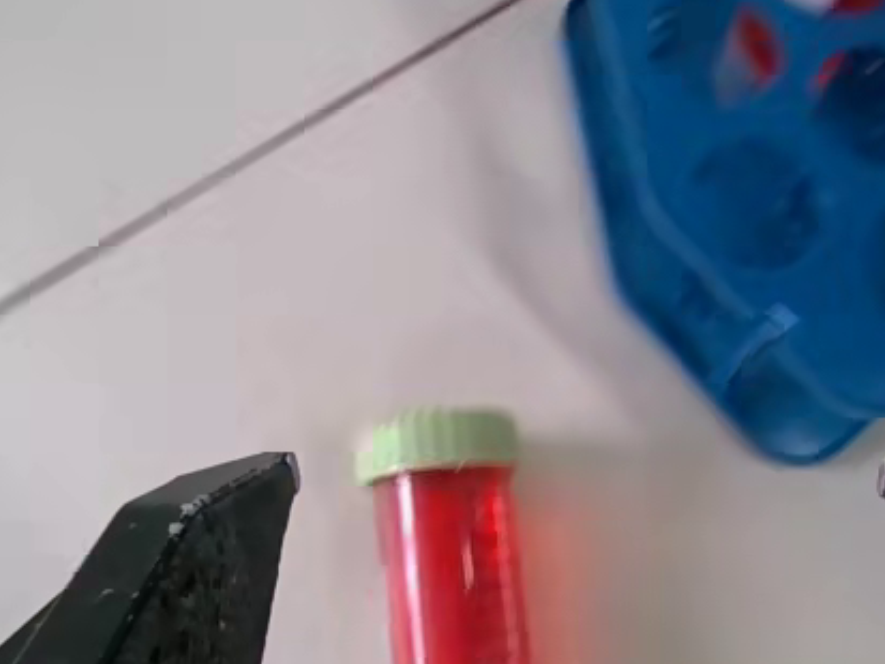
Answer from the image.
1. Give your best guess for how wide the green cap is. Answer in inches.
0.5 inches
